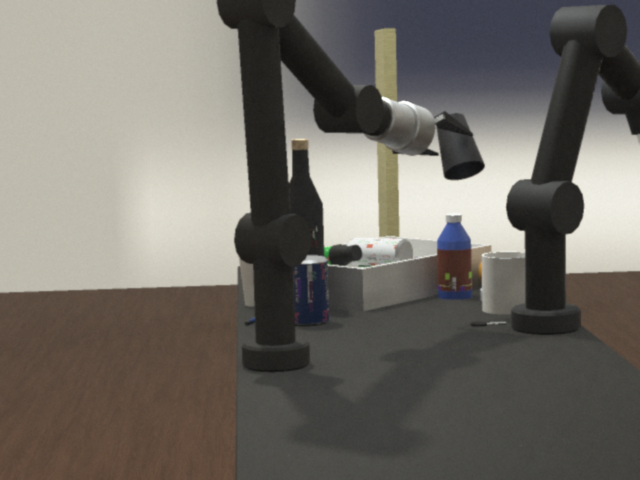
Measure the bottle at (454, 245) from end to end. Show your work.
True size ~ 15.6 cm
Endpoints: (454, 213), (454, 299)
Size in the image = 299 - 213 = 86 px
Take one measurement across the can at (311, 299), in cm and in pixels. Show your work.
True size ~ 11.6 cm
Endpoints: (311, 255), (311, 325)
Size in the image = 325 - 255 = 70 px
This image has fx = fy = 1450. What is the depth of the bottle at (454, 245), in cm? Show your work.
Distance = focal length * true size / size in the image = 1450 * 15.6 / 86 = 263.0 cm
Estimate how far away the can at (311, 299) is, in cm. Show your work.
Distance = focal length * true size / size in the image = 1450 * 11.6 / 70 = 240.3 cm
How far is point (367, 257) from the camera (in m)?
2.794
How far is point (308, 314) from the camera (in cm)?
240.7
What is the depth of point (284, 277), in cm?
207.1
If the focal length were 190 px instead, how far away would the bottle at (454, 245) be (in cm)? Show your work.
Distance = focal length * true size / size in the image = 190 * 15.6 / 86 = 34.5 cm
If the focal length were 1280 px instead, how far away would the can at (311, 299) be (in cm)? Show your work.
Distance = focal length * true size / size in the image = 1280 * 11.6 / 70 = 212.1 cm
